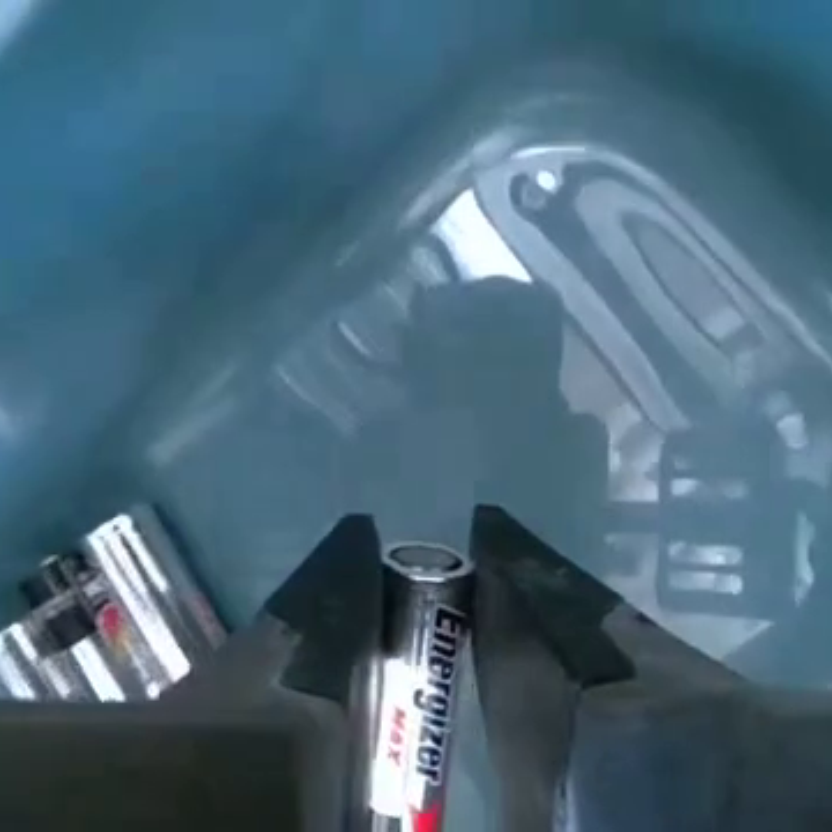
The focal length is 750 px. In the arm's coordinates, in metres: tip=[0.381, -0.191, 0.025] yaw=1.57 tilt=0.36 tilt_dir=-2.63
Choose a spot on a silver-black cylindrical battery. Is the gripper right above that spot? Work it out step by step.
Silver-black cylindrical battery: pixel (417, 673)
Where the gripper would land: (406, 550)
Offset right in the image: about 0.003 m
Offset up in the image: about -0.010 m
Image right, in the arm's axes = (cos(yaw), sin(yaw)) = (cos(1.57), sin(1.57)) = (0.001, 1.000)
Image up, in the arm's axes = (-sin(yaw), cos(yaw)) = (-1.000, 0.001)
Move = offset right * image right + offset up * image up = 0.003 * (0.001, 1.000) + (-0.010) * (-1.000, 0.001) = (0.010, 0.003) m
New position = tip + move = (0.381, -0.191) + (0.010, 0.003) = (0.391, -0.188) m
Length of the move = sqrt(0.010^2 + 0.003^2) = 0.010 m
Lined up (within 0.02 m)? 0.010 < 0.02, so yes
